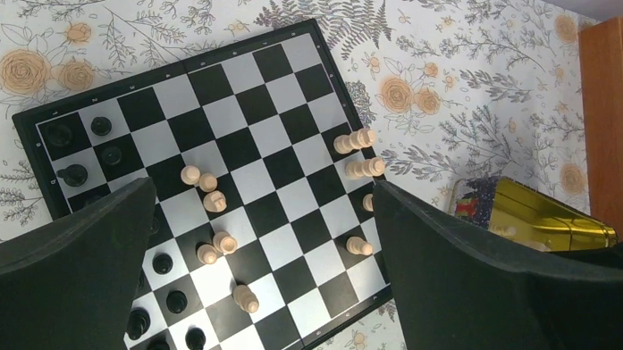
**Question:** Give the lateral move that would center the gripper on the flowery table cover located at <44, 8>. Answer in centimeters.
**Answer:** Approximately 19.6 centimeters left.

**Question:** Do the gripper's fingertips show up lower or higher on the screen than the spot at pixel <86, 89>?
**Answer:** In the photo, the gripper's fingertips appear lower than the spot at pixel <86, 89>.

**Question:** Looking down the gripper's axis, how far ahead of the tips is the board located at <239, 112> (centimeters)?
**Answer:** 16.1 centimeters in the pointing direction.

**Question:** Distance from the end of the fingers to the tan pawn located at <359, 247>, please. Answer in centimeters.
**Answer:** Something like 23.0 centimeters.

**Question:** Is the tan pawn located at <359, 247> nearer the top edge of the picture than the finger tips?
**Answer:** No.

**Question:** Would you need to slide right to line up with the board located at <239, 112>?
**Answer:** no

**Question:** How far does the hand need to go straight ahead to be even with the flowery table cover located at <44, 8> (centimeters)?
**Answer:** Estimated 21.9 centimeters.

